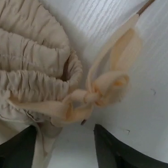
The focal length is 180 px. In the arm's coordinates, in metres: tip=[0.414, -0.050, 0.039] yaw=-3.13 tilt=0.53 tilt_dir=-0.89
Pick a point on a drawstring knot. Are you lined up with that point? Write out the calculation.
Drawstring knot: at (100, 93)
Spot straight below the gripper: (65, 129)
Offset right in the image ~ 0.027 m
Offset up in the image ~ 0.038 m
Image right, in the arm's axes = (cos(yaw), sin(yaw)) = (cos(-3.13), sin(-3.13)) = (-1.000, -0.012)
Image up, in the arm's axes = (-sin(yaw), cos(yaw)) = (0.012, -1.000)
Move = offset right * image right + offset up * image up = 0.027 * (-1.000, -0.012) + 0.038 * (0.012, -1.000) = (-0.027, -0.038) m
New position = tip + move = (0.414, -0.050) + (-0.027, -0.038) = (0.387, -0.088) m
Length of the move = sqrt((-0.027)**2 + (-0.038)**2) = 0.047 m
Lined up (within 0.02 m)? 0.047 >= 0.02, so no
